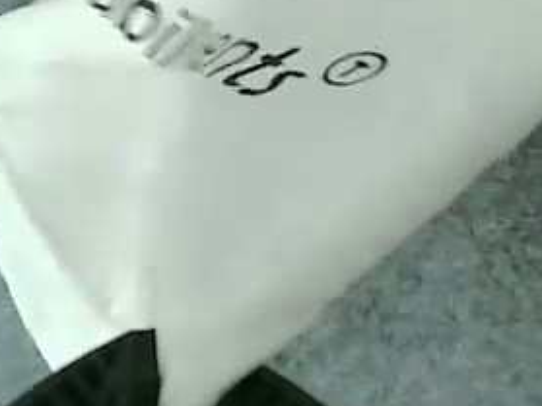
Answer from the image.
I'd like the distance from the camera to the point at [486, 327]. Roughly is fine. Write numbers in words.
two hundred sixty-nine millimetres
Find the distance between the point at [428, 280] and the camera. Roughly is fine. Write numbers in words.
two hundred seventy-two millimetres
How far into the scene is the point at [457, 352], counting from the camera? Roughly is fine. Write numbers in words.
two hundred seventy-two millimetres
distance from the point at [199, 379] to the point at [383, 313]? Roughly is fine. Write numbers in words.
one hundred sixty-one millimetres
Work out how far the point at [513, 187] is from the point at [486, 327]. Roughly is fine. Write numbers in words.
forty-three millimetres
